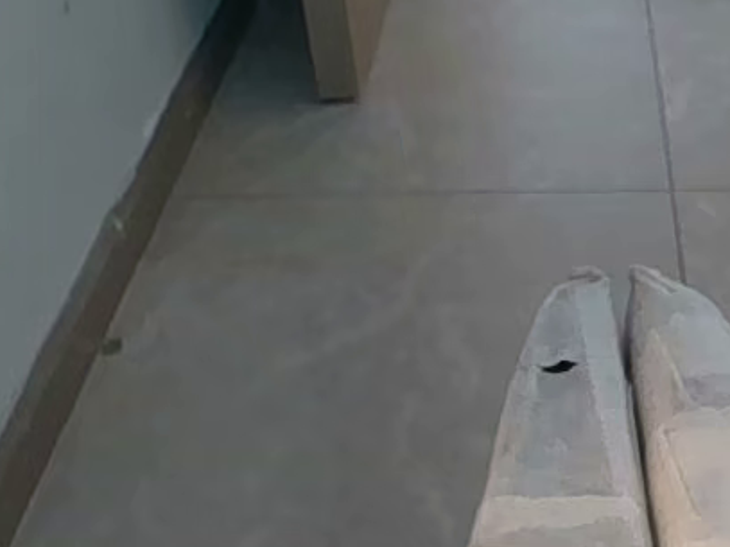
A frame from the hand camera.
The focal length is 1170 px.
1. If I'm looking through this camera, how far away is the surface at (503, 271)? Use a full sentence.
The surface at (503, 271) is at a depth of 1237 mm.
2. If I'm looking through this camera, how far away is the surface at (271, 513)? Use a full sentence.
The surface at (271, 513) is at a depth of 996 mm.
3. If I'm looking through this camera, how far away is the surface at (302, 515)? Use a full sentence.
The surface at (302, 515) is at a depth of 992 mm.
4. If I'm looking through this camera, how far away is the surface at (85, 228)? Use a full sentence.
The surface at (85, 228) is at a depth of 1209 mm.
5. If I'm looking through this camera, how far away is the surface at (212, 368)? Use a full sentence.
The surface at (212, 368) is at a depth of 1160 mm.
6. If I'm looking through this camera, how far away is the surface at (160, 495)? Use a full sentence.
The surface at (160, 495) is at a depth of 1031 mm.
